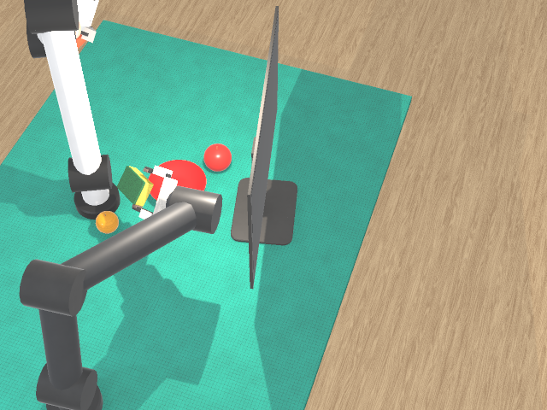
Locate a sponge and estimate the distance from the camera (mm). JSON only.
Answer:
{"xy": [135, 185], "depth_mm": 2159}

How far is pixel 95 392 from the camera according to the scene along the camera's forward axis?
6.513 ft

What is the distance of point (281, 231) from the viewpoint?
230.0 cm

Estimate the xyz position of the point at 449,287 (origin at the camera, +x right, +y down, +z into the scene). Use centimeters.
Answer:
(63.5, 29.8, 303.6)

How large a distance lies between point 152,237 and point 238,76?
96.1cm

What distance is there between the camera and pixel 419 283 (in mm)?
3046

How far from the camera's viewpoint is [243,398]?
2016 millimetres

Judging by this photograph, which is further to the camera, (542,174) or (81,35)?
(542,174)

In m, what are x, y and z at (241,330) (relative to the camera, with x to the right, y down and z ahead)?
(-0.081, 0.317, 2.127)

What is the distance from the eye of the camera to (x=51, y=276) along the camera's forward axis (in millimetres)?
1681

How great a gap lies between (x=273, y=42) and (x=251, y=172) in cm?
42.9

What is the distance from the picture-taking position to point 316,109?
2.588 meters

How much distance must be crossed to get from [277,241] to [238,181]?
243 mm

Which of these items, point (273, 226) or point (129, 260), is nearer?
point (129, 260)

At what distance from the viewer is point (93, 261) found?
1751 mm

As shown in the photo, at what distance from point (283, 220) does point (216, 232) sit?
0.187 metres

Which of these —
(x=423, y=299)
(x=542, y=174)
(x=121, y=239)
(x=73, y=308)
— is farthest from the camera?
(x=542, y=174)

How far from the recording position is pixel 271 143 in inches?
91.27
